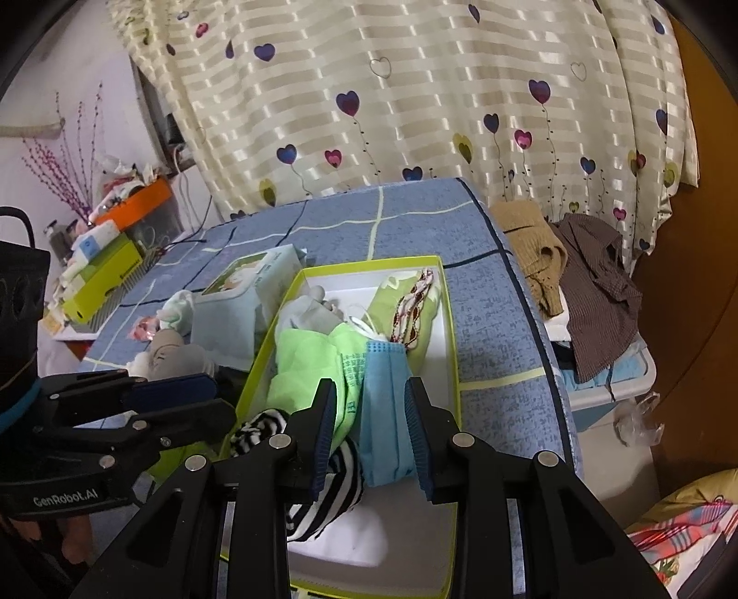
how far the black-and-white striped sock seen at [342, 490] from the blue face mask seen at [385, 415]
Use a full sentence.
The distance from the black-and-white striped sock seen at [342, 490] to the blue face mask seen at [385, 415] is 5.1 centimeters.

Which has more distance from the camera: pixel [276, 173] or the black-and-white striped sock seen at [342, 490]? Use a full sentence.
Between the black-and-white striped sock seen at [342, 490] and pixel [276, 173], the greater distance from the camera belongs to pixel [276, 173].

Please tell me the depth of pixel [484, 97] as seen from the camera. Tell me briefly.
The range from the camera to pixel [484, 97] is 42.6 centimeters.

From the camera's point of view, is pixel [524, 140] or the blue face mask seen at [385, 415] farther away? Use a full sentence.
Seen from the camera, of the blue face mask seen at [385, 415] and pixel [524, 140] the further one is pixel [524, 140].

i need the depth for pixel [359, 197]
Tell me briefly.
Pixel [359, 197] has a depth from the camera of 54.1 centimeters.

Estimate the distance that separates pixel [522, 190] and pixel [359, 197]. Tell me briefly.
The distance of pixel [522, 190] from pixel [359, 197] is about 42.1 centimeters.

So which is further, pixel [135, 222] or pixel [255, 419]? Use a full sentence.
Between pixel [135, 222] and pixel [255, 419], the greater distance from the camera belongs to pixel [135, 222].

